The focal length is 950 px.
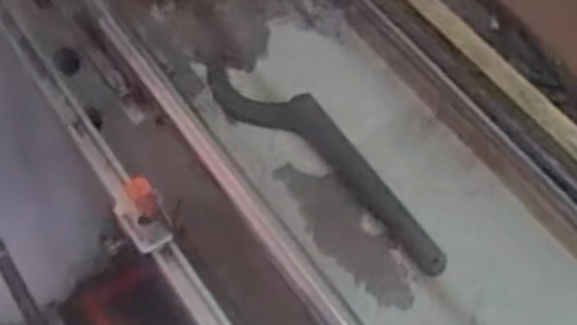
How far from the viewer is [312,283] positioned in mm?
772

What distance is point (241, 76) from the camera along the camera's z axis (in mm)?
979

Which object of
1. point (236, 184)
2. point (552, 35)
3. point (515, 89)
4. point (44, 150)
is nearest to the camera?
point (236, 184)

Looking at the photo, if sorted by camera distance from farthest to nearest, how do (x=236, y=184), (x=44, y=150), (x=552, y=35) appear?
(x=552, y=35)
(x=44, y=150)
(x=236, y=184)

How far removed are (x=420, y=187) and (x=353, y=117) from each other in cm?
10.4

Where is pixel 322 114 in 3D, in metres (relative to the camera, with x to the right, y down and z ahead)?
(0.034, -0.048, 0.951)

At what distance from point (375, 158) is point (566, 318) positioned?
0.765 ft

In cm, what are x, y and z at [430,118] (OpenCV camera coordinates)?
(14.0, -4.3, 93.7)

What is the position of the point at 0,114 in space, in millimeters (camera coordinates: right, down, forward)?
(-351, -59, 1178)

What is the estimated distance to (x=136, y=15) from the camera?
1.053 m

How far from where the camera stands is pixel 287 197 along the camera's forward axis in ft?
2.910

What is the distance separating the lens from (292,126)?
0.944 meters

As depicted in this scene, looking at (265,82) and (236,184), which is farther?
(265,82)

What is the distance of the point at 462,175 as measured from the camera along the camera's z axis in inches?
35.56

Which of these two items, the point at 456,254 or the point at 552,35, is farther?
the point at 552,35

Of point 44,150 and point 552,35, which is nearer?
point 44,150

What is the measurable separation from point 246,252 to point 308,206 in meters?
0.129

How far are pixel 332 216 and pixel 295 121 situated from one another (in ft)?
0.390

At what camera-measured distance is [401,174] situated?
90.8cm

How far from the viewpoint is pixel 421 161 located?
3.004 feet

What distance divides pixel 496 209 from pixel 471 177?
0.044m

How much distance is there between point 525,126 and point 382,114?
0.140 meters

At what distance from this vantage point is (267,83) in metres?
0.976
